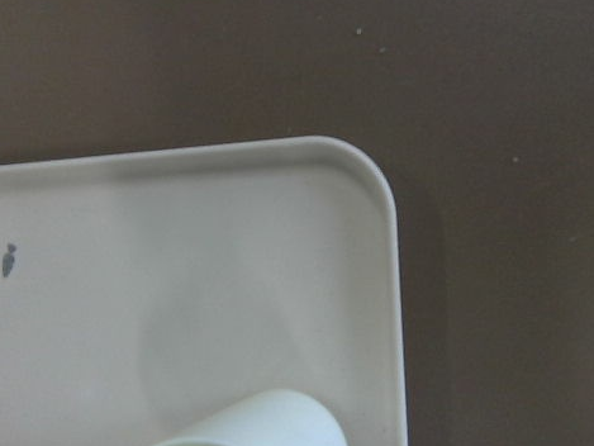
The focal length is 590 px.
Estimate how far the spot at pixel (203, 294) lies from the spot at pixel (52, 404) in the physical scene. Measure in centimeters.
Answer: 10.0cm.
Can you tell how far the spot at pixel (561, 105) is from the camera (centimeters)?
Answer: 22.4cm.
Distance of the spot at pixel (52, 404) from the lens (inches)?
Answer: 11.5in.
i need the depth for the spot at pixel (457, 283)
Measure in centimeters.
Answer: 23.8cm.
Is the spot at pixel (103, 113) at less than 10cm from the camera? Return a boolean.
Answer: False
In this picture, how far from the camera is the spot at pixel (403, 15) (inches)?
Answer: 9.5in.
